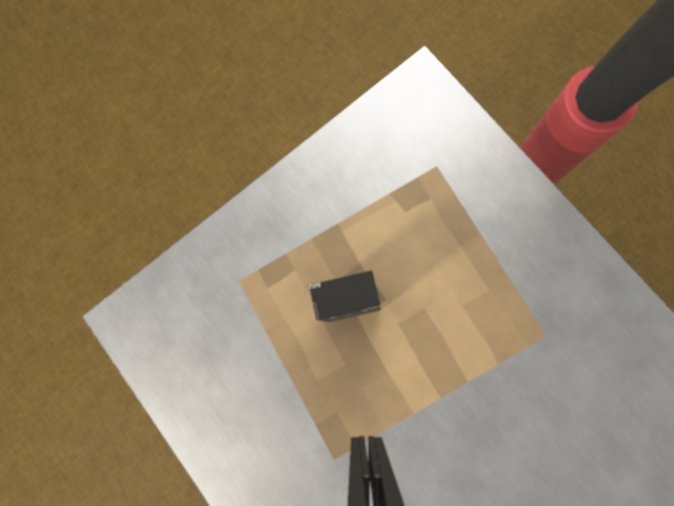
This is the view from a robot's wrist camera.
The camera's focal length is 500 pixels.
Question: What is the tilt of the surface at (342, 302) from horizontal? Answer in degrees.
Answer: 0 deg

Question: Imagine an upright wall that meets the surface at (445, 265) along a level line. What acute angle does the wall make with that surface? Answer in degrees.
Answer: 90 deg

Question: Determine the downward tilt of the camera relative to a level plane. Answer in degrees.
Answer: 80 deg

